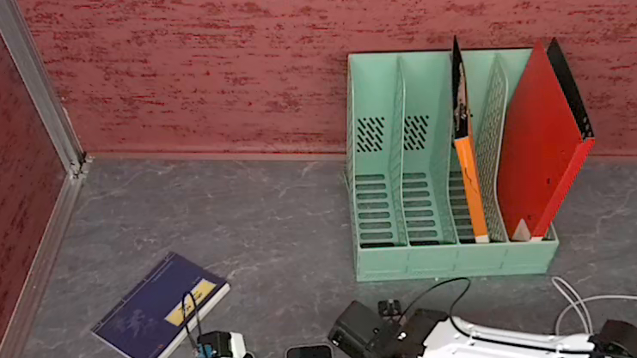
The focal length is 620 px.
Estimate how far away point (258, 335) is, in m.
0.995
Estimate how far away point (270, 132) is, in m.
1.232
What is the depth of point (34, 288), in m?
1.094
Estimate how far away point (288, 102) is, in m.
1.169
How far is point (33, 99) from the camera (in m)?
1.121
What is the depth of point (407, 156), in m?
1.170
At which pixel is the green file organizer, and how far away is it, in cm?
(410, 209), 115.4 cm
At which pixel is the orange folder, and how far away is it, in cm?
(460, 97), 89.9 cm
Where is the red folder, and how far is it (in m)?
(537, 140), 0.999 m
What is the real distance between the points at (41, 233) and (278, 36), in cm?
58.0
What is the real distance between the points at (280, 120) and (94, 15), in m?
0.370
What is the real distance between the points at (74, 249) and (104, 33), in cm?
37.6
